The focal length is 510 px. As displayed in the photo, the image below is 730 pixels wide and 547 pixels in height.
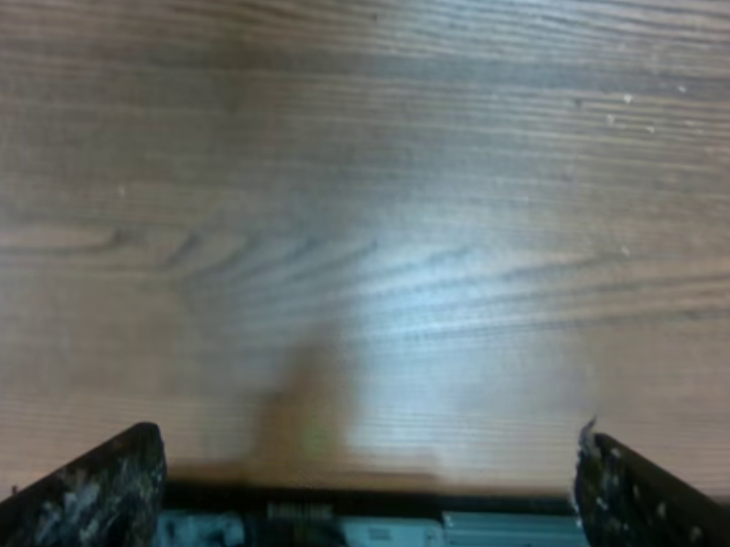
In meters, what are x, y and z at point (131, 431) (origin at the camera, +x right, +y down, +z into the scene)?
(-0.039, 0.027, 0.087)

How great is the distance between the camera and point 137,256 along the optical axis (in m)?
0.275

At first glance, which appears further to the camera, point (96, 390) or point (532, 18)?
point (96, 390)

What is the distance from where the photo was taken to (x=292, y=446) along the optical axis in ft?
1.155

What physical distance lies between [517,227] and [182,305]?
0.188m

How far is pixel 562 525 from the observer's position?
378mm

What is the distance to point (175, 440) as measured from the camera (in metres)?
0.352

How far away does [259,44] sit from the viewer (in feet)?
0.713

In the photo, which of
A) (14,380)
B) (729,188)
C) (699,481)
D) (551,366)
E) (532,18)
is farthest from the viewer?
(699,481)

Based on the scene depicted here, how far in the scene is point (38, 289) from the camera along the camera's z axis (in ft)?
0.945

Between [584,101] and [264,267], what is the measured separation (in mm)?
176

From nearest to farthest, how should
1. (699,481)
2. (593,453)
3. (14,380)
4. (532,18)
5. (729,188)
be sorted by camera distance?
1. (593,453)
2. (532,18)
3. (729,188)
4. (14,380)
5. (699,481)

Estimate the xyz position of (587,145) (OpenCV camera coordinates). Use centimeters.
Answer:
(10.4, -5.9, 23.5)

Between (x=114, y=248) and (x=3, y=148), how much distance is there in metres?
0.066

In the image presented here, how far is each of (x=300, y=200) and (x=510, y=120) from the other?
0.348 feet

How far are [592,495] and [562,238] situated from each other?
19.2cm

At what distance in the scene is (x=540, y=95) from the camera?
0.224 m

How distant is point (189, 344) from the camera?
12.05 inches

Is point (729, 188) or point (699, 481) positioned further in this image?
point (699, 481)

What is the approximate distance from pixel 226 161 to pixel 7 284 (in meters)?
0.152

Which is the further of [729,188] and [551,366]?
[551,366]

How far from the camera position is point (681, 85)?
0.720ft

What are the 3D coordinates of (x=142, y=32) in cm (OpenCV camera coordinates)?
(-9.3, -10.2, 21.6)
